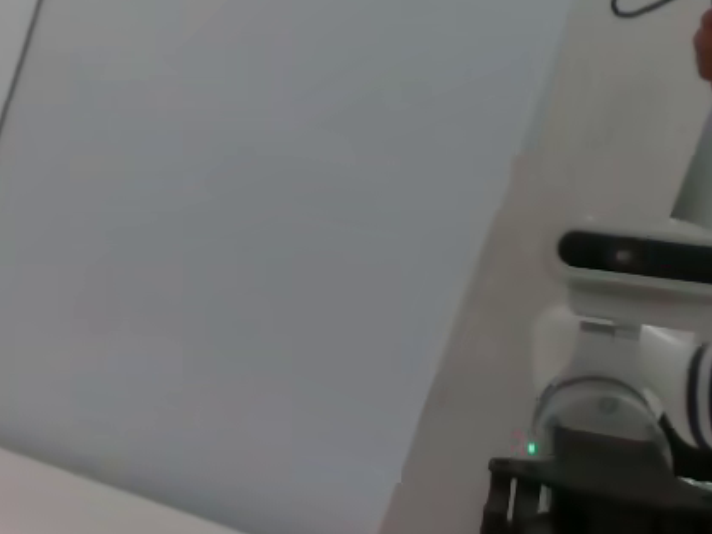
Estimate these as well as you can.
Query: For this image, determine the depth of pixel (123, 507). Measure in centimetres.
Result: Roughly 76.7 cm from the viewpoint.
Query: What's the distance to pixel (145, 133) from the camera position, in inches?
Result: Around 31.9 in.
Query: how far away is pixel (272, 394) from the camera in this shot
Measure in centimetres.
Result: Maybe 81.7 cm.
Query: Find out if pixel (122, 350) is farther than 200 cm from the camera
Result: No.
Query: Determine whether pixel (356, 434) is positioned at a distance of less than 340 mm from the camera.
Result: No.
